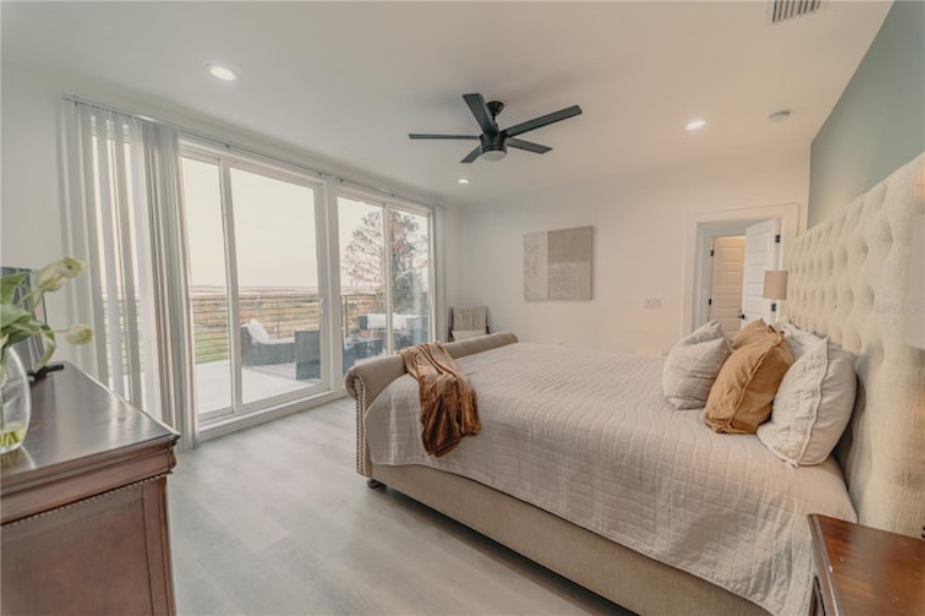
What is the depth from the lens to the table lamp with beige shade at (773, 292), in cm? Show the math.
Edges: (776, 269), (773, 310)
Real size across the view ≈ 33.3 cm
Apparent size = √((776 - 773)² + (310 - 269)²) = 41 px
Focal length ≈ 350 px
Distance from the camera = focal length × real size / apparent size = 350 × 33.3 / 41 = 284.3 cm
